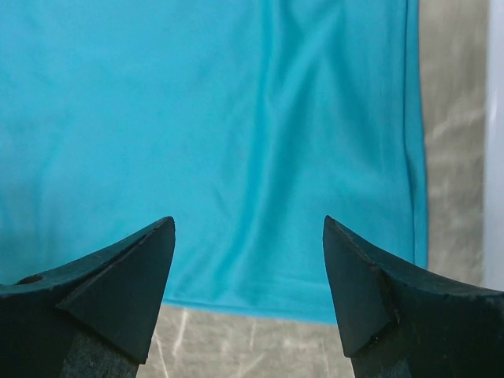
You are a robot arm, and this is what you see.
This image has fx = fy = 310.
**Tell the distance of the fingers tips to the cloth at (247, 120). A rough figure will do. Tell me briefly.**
Something like 0.15 m.

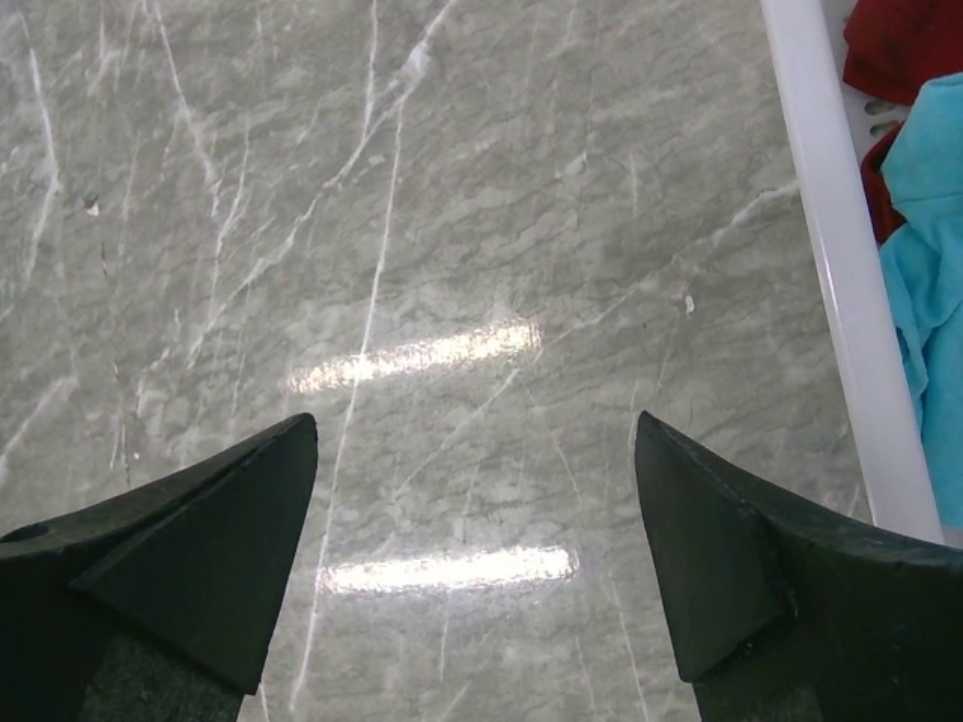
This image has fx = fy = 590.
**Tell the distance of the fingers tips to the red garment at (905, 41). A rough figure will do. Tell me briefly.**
Something like 0.22 m.

